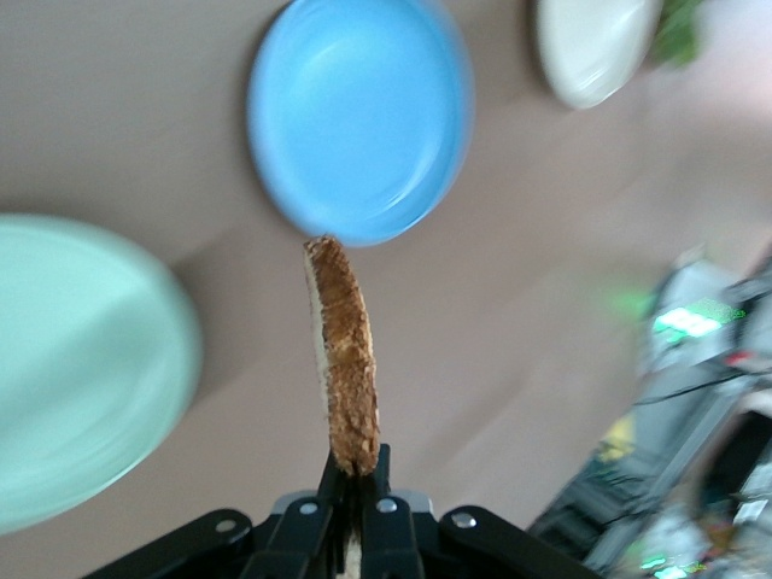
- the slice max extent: 0.075 m
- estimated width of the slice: 0.016 m
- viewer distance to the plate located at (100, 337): 0.316 m
